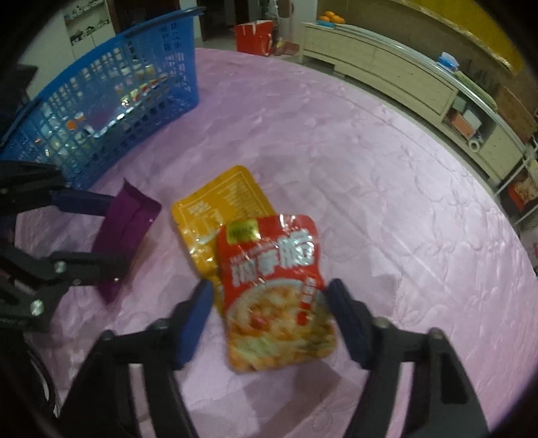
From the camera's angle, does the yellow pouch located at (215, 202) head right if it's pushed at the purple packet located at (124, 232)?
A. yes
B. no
B
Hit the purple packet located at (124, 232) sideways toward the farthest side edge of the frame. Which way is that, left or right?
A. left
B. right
B
